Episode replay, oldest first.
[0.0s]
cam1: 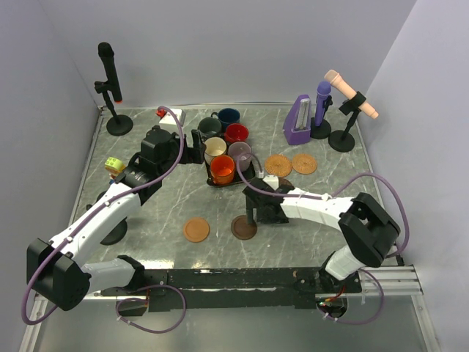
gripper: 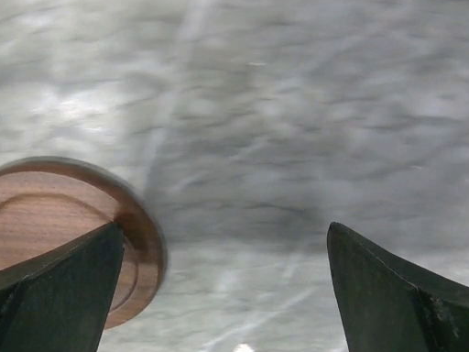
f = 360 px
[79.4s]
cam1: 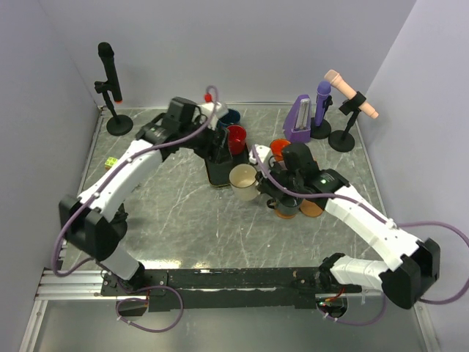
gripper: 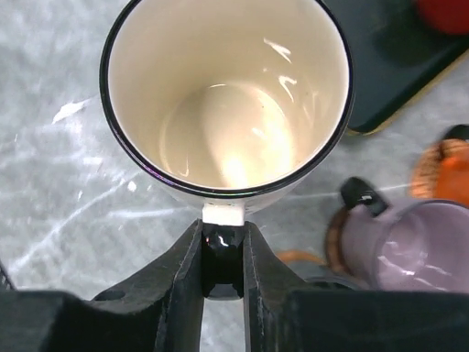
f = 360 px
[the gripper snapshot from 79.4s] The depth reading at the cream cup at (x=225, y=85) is eighteen centimetres.
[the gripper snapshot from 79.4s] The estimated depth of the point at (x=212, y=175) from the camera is seventeen centimetres.
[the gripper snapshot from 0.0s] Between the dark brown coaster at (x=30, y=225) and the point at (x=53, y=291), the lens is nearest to the point at (x=53, y=291).
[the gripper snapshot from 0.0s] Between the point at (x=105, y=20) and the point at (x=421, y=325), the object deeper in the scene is the point at (x=105, y=20).
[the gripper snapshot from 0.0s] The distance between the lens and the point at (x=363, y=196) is fifteen centimetres.
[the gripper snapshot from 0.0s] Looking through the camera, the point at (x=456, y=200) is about fifteen centimetres away.
